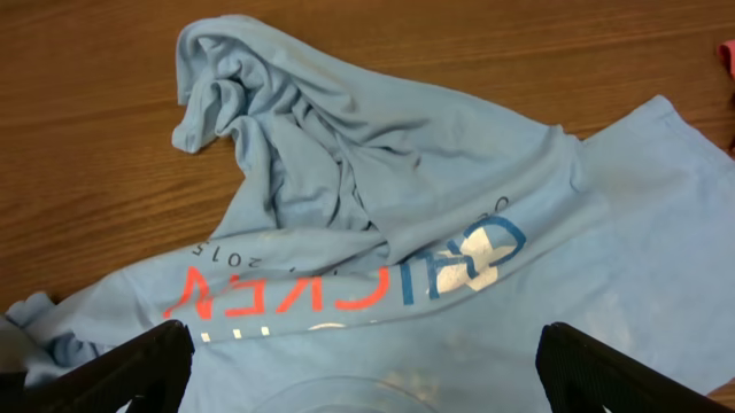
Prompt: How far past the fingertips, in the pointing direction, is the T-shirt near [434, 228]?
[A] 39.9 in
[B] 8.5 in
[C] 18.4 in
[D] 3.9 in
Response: B

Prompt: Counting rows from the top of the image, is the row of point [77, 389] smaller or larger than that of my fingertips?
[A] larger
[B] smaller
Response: A

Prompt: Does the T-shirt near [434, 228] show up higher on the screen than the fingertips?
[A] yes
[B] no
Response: A

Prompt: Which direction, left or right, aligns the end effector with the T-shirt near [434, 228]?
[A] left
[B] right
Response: B

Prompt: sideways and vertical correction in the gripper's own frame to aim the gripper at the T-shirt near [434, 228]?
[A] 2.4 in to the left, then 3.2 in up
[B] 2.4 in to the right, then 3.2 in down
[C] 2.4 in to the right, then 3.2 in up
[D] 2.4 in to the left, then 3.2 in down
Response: B

